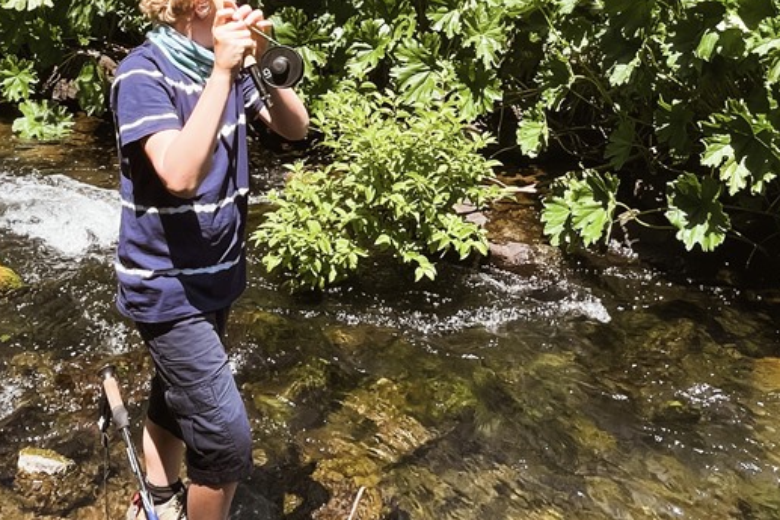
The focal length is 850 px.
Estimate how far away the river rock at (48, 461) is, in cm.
329.1
